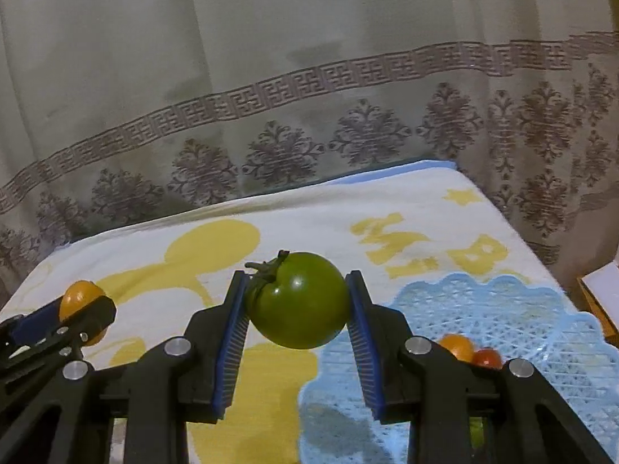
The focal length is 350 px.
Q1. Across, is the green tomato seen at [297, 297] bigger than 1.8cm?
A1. Yes

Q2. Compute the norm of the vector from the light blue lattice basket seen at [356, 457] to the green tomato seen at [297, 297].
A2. 15.8cm

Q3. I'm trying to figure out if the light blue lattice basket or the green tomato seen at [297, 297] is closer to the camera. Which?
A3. The green tomato

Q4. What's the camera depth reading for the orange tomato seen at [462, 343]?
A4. 21.1cm

